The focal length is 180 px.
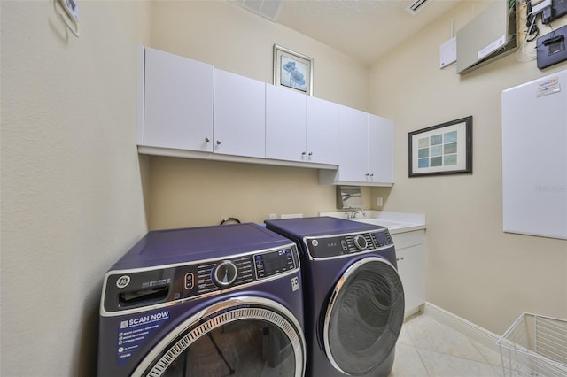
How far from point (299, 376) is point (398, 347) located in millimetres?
1215

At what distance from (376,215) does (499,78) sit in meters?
1.62

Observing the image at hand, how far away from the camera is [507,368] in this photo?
1.22m

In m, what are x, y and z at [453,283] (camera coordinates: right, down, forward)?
(1.56, 0.88, 1.70)

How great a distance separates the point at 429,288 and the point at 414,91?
209 centimetres

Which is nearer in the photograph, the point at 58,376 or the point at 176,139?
the point at 58,376

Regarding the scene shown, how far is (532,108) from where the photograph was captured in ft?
4.11

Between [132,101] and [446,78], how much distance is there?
102 inches

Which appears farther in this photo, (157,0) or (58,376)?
(157,0)

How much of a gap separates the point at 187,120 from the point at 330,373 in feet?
5.29

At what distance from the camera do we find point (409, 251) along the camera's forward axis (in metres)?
1.78

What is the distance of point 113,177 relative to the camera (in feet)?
2.51

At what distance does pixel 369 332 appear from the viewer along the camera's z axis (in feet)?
3.29

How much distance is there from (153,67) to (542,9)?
8.55 feet

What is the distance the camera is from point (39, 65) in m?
0.40

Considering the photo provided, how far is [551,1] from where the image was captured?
122 centimetres

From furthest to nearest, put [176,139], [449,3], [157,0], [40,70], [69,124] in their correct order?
[449,3] → [157,0] → [176,139] → [69,124] → [40,70]

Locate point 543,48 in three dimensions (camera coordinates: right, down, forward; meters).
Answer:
(1.74, -0.94, 1.24)

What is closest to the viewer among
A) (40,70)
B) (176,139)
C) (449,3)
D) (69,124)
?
(40,70)

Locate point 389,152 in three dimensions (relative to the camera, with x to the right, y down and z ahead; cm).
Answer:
(127, -43, 222)

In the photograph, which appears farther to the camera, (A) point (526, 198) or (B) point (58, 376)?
(A) point (526, 198)

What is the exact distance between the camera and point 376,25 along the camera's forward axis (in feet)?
6.24

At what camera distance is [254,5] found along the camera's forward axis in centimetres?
166
